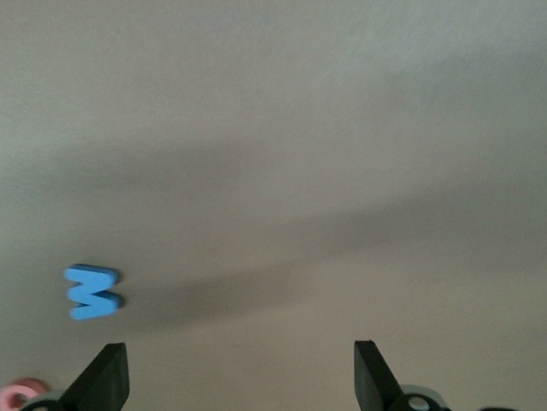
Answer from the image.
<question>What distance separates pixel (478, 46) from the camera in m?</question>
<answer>~0.238 m</answer>
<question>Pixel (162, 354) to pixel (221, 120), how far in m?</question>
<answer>~0.175 m</answer>
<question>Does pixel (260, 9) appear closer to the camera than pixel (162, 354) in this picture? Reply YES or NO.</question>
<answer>YES</answer>
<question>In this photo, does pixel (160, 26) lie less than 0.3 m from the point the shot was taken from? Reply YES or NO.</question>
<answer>YES</answer>
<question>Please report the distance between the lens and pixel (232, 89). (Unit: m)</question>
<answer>~0.238 m</answer>
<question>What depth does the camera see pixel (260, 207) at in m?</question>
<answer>~0.257 m</answer>
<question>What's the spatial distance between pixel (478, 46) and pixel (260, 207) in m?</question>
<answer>~0.169 m</answer>
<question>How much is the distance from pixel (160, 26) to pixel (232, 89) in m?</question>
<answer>~0.055 m</answer>
